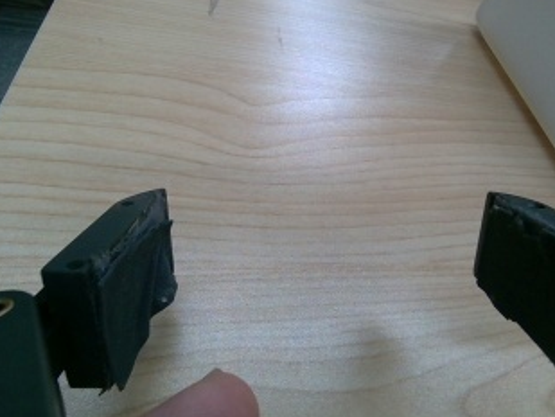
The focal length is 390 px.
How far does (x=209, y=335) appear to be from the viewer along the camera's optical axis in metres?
0.10

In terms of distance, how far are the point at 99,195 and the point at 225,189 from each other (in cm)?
3.9

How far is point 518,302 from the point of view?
79 mm

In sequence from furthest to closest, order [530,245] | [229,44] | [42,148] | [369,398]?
1. [229,44]
2. [42,148]
3. [369,398]
4. [530,245]

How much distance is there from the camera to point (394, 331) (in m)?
0.11

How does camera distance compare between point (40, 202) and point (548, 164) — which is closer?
point (40, 202)

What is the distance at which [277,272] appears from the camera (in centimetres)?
11.9

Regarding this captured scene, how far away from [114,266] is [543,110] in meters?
0.20

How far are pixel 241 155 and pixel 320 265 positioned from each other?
0.05m

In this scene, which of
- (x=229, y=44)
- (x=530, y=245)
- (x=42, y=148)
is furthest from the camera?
(x=229, y=44)

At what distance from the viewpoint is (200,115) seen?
15.2 centimetres

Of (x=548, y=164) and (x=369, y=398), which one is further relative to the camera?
(x=548, y=164)

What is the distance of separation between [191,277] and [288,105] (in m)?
0.09

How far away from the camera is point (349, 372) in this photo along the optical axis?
10.5cm

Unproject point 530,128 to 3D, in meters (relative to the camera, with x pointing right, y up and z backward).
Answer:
(0.126, 0.040, -0.189)

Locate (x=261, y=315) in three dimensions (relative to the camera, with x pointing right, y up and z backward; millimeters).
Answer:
(-5, -30, -110)

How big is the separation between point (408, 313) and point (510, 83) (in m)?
0.16

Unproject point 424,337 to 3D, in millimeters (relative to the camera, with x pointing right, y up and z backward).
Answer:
(44, -38, -115)

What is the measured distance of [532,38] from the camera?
0.18 metres

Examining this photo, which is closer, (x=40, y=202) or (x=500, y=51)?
(x=40, y=202)

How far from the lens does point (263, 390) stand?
0.10 m

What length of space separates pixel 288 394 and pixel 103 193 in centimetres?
8.2

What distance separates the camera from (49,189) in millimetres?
121
